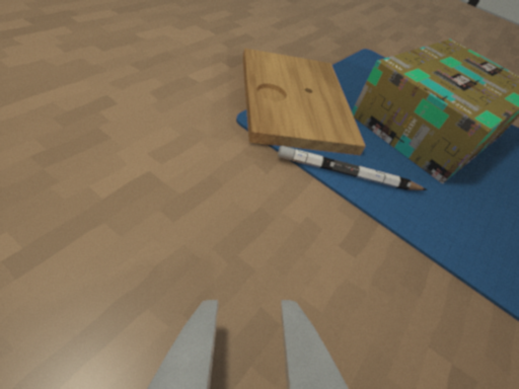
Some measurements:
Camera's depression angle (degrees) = 47
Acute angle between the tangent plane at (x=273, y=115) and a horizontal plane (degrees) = 0
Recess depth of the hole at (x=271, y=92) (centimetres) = 0.5
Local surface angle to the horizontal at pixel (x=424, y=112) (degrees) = 90
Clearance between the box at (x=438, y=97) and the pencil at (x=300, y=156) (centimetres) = 2.5
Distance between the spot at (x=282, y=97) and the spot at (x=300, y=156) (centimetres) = 7.7
